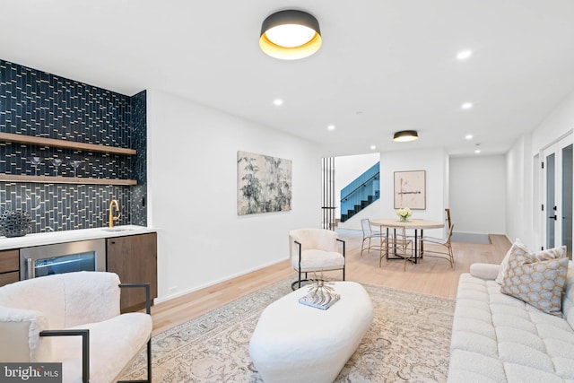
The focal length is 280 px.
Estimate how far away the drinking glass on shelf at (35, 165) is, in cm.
281.2
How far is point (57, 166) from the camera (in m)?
2.943
